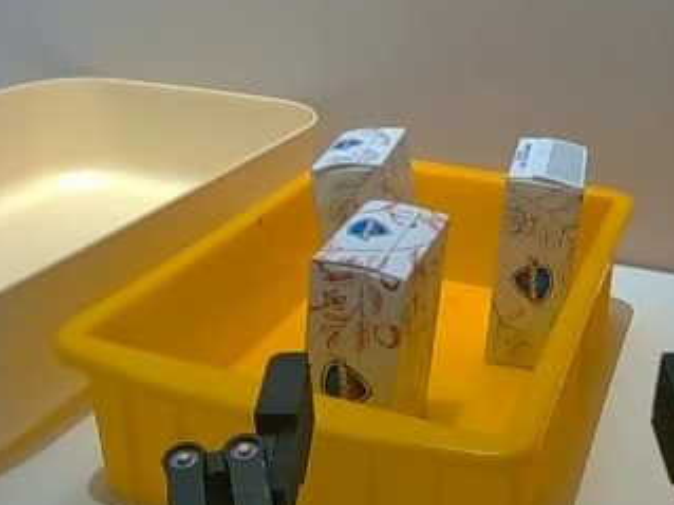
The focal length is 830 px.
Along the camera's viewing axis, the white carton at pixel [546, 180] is 37 cm out.
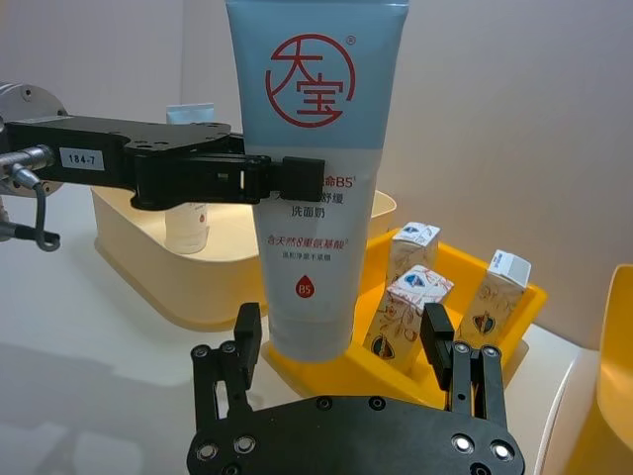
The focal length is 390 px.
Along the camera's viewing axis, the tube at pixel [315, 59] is 14 cm out.
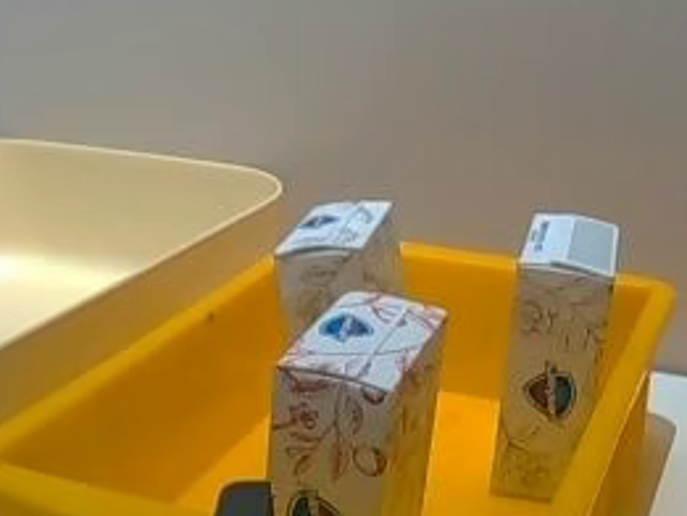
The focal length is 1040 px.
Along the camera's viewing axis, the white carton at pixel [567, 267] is 37 cm out.
